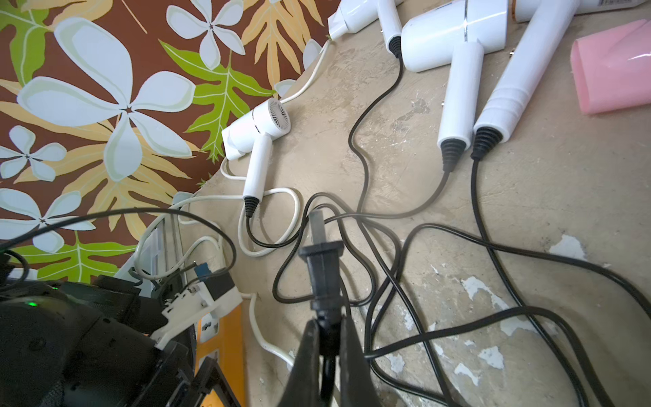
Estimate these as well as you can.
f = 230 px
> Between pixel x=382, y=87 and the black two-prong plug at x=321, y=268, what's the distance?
0.372 meters.
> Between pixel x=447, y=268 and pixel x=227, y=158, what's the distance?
0.508 meters.
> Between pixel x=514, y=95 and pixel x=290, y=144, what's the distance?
0.338 meters.
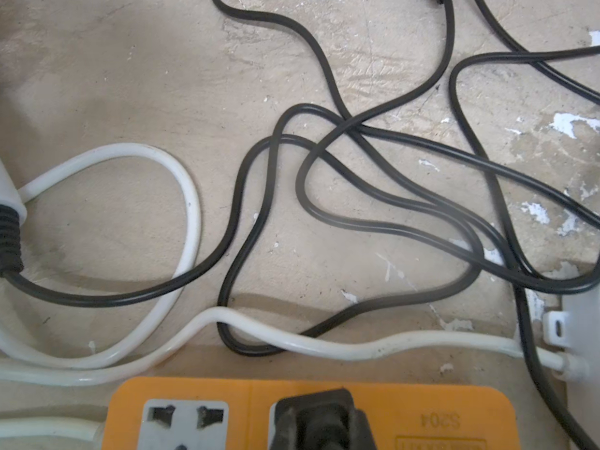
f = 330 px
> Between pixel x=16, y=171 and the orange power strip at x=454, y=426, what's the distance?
0.265 meters.
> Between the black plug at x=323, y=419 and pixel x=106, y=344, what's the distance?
0.131 meters.
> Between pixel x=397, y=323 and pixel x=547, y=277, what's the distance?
0.081 meters.
